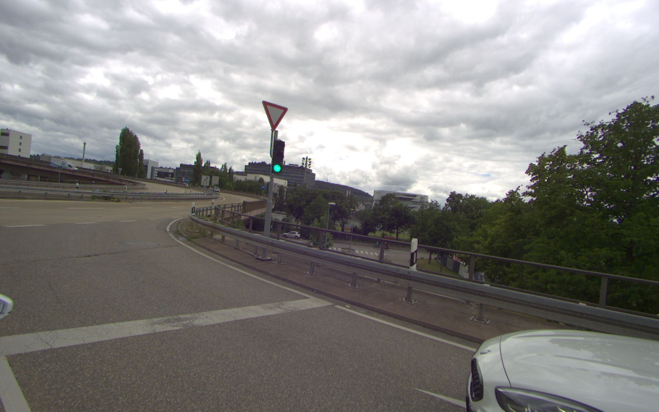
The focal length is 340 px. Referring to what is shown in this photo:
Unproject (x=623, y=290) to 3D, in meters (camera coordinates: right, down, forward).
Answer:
(10.61, 2.62, 12.30)

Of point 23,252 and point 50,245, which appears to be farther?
point 50,245

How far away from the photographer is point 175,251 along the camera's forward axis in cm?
978

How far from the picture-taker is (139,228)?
14916 mm

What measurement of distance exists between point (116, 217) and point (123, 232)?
7.32m

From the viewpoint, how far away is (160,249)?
9.75 m

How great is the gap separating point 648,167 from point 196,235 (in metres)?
20.4

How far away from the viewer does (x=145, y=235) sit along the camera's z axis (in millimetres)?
12549

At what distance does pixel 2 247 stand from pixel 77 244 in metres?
1.65

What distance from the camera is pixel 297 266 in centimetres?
904

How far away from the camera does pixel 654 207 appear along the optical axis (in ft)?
47.7

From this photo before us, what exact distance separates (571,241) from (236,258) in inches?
613

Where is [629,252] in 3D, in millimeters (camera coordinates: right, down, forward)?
(13118, 1588, 14888)

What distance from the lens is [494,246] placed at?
75.2ft

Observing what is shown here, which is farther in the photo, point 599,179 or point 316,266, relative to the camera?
point 599,179

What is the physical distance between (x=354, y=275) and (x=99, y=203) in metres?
27.2

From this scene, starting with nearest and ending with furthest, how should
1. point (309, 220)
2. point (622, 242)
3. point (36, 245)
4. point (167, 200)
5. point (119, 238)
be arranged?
point (36, 245) < point (119, 238) < point (622, 242) < point (167, 200) < point (309, 220)

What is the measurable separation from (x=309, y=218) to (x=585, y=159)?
38.7m

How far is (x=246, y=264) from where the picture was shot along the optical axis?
8.81 metres

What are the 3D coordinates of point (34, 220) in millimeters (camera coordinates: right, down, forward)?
(-11424, 201, 13037)

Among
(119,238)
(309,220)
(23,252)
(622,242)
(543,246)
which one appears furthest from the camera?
(309,220)

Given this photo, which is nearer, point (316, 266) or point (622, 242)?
point (316, 266)

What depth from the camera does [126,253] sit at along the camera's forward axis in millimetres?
8536
